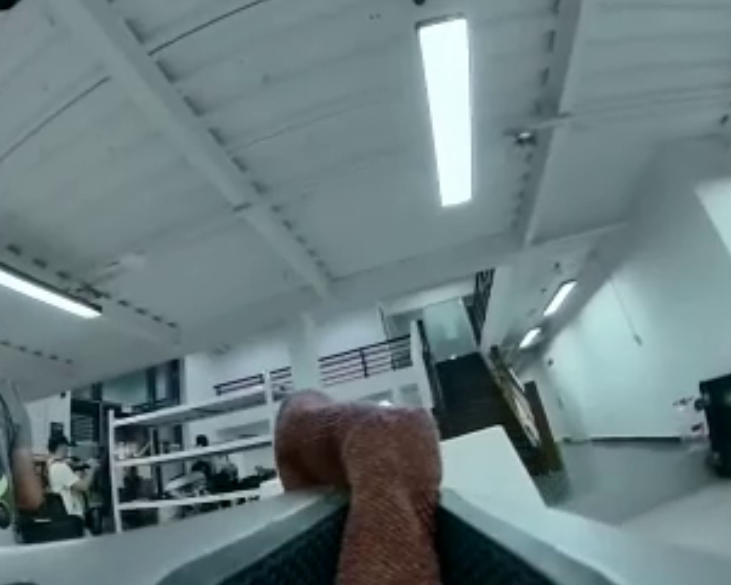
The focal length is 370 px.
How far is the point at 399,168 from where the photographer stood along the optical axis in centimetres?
253.4

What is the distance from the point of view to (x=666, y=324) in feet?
9.830

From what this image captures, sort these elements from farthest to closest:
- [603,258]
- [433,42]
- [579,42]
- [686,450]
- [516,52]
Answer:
[603,258] → [686,450] → [516,52] → [579,42] → [433,42]

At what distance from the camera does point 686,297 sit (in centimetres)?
263.7

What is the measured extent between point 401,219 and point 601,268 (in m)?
2.851

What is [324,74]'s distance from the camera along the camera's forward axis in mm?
1774

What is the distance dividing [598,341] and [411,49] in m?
4.573

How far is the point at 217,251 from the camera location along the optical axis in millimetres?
3018

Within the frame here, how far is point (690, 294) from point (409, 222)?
104.52 inches

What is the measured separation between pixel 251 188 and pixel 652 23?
2.746 meters

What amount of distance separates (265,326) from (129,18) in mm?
3080

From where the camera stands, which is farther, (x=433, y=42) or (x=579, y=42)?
(x=579, y=42)

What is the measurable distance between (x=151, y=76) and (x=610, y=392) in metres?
5.863

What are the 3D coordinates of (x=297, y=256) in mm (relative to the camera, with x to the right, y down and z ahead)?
(-570, -307, 3040)

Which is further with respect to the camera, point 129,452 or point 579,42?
point 129,452

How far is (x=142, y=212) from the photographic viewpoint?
2.399 metres

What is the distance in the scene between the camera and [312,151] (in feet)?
7.389

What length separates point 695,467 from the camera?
7.607ft

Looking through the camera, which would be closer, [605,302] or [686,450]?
[686,450]

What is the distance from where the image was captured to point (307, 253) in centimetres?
328.2

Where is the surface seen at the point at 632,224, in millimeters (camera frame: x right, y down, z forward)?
(2768, -741, 3237)

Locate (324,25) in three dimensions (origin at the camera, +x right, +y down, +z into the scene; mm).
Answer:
(-210, -1267, 1531)

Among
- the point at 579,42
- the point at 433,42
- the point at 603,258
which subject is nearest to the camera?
the point at 433,42
